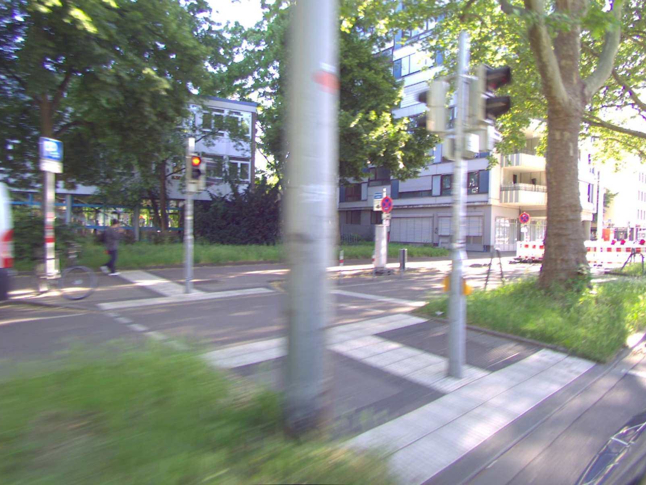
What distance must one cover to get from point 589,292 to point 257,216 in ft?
72.3

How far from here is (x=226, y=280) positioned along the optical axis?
1133cm

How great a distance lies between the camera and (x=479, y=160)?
32.6 metres

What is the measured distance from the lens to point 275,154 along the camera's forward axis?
18.1 m

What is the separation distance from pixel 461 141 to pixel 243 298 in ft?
19.3

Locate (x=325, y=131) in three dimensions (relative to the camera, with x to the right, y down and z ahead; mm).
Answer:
(13, -708, 2656)

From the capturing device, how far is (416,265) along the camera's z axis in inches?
698

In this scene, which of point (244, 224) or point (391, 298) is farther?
point (244, 224)

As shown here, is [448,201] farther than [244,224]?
Yes

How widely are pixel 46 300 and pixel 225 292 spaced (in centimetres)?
358

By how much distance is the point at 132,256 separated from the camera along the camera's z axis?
1301 cm

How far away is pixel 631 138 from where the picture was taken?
2725 centimetres

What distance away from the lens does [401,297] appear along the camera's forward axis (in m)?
9.06

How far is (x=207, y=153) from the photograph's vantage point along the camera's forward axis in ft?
110

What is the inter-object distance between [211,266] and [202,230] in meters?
12.3

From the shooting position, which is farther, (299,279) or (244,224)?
(244,224)

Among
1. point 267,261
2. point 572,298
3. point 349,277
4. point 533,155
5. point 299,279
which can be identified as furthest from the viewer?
point 533,155

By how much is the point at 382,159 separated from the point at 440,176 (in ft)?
53.1

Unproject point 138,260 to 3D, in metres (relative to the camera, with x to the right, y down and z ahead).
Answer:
(-6.12, 0.58, 13.00)

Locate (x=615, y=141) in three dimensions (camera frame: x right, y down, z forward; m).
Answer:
(19.79, -6.58, 28.26)

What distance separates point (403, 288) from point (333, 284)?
76.2 inches

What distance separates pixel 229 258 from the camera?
608 inches

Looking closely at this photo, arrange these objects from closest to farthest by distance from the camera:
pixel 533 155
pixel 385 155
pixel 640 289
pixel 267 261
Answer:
pixel 640 289 → pixel 267 261 → pixel 385 155 → pixel 533 155
